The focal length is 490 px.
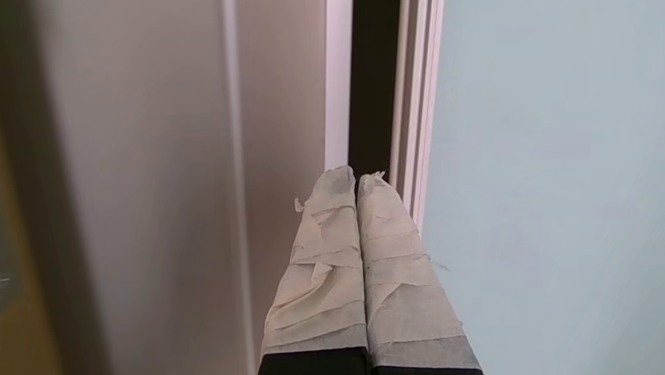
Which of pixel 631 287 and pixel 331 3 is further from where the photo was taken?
pixel 631 287

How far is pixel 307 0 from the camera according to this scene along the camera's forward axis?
8.95 inches

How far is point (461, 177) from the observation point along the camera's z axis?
0.311 meters

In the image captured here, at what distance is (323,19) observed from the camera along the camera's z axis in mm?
230

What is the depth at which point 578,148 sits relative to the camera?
0.999 feet

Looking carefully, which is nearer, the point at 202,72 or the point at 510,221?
the point at 202,72

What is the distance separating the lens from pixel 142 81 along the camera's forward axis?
225 millimetres

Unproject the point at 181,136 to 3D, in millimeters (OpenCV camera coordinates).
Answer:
(-73, -24, 235)

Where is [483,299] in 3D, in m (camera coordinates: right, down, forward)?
(0.105, 0.078, 0.343)

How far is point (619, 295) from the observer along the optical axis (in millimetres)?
341

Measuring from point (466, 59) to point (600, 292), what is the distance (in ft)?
0.618

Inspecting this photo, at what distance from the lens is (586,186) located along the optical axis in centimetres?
31.4

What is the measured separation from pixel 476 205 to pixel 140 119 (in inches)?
8.21

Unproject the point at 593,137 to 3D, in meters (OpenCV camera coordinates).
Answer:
(0.156, -0.029, 0.302)

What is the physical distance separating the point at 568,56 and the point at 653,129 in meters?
0.071

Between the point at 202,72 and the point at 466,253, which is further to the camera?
the point at 466,253

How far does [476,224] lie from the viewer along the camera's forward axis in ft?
1.060

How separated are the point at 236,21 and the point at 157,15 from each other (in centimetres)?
3.5

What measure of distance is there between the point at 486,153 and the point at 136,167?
0.203 metres

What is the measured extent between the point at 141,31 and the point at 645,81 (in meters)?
0.273

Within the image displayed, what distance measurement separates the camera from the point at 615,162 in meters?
0.307
